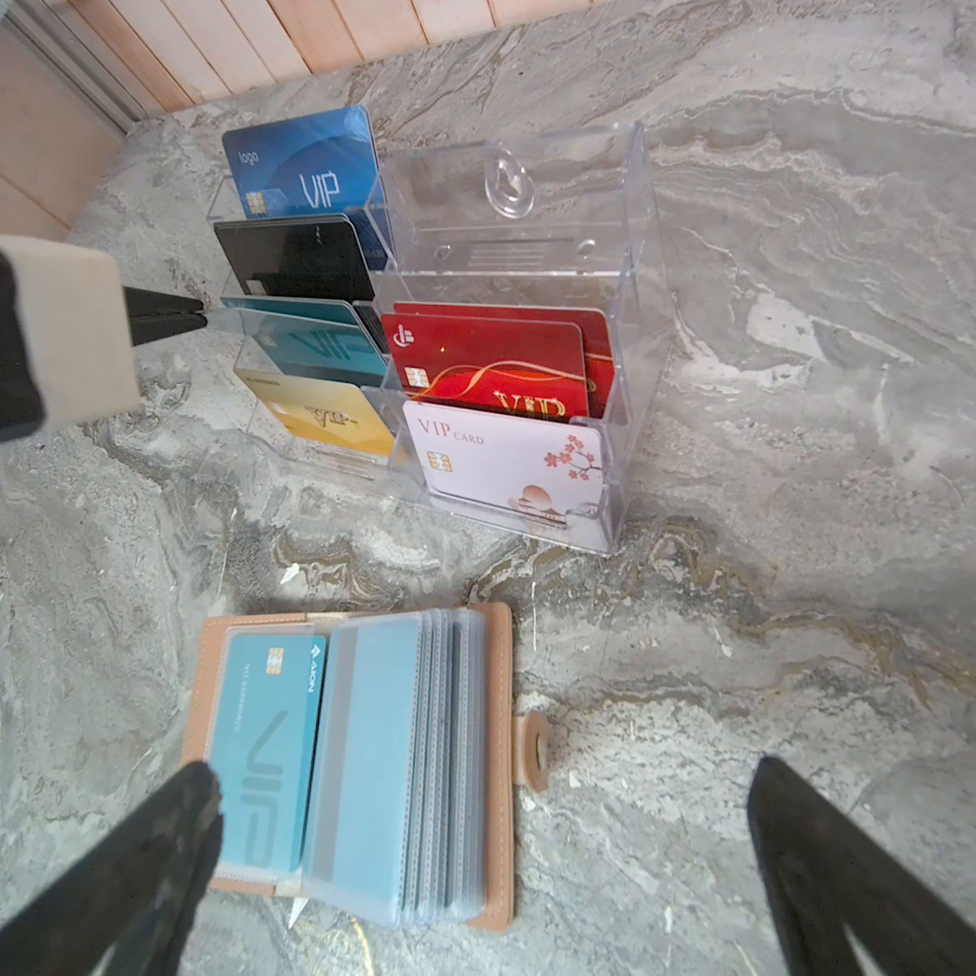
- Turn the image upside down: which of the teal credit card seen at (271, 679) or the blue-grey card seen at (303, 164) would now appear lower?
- The blue-grey card.
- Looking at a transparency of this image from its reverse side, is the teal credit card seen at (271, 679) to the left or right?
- Right.
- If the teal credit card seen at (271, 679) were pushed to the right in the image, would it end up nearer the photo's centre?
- Yes.
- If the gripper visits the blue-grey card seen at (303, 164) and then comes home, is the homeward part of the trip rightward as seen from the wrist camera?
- Yes.
